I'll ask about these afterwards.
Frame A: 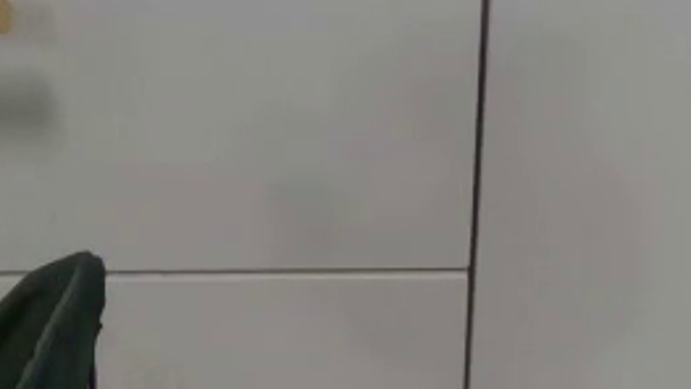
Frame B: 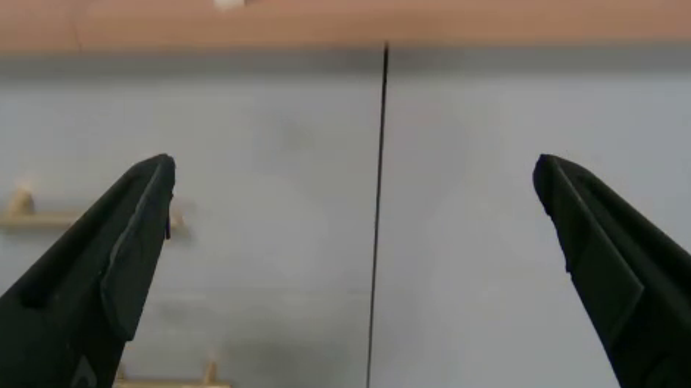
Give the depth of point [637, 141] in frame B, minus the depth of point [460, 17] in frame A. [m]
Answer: 0.06 m
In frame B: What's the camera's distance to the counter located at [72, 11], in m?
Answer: ~0.22 m
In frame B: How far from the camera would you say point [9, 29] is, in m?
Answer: ~0.22 m
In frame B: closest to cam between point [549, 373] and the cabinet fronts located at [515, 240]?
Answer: The cabinet fronts located at [515, 240]
